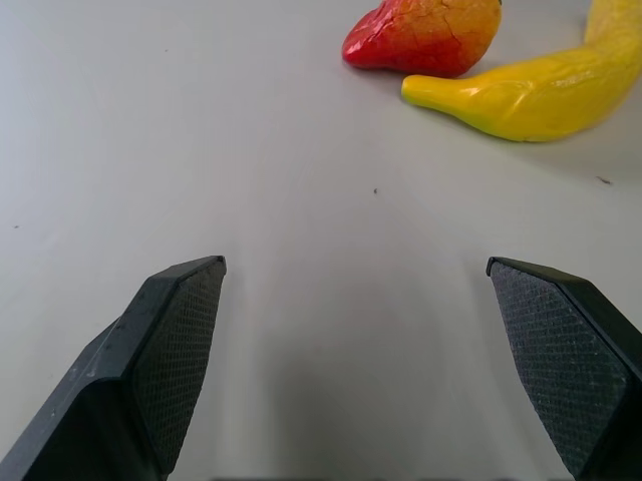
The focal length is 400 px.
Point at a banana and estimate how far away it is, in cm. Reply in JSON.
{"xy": [532, 91], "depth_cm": 15.0}
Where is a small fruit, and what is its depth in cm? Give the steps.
Position in the image: (427, 35)
Edges: (345, 39), (493, 39)
Size in the image = 493 - 345 = 148 px
Real size: about 6.5 cm
Distance = focal length * real size / size in the image = 400 * 6.5 / 148 = 17.6 cm
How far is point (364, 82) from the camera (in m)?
0.182
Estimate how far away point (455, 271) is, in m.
0.121
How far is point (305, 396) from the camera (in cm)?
9.8
